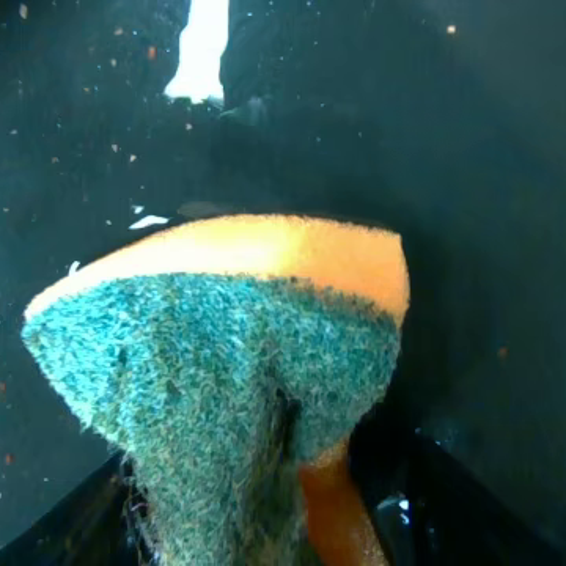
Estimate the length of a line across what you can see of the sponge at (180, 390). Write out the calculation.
Actual size ≈ 4.8 cm
Opposite edges: (57, 390), (384, 390)
Apparent size = 384 - 57 = 327 px
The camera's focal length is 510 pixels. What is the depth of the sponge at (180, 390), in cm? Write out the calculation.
Distance = focal length × actual size / apparent size = 510 × 4.8 / 327 = 7.5 cm
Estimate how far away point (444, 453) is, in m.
0.084
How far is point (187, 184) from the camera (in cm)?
9.3
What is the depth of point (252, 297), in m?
0.070
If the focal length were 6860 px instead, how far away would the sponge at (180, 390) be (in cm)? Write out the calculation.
Distance = focal length × actual size / apparent size = 6860 × 4.8 / 327 = 100.7 cm
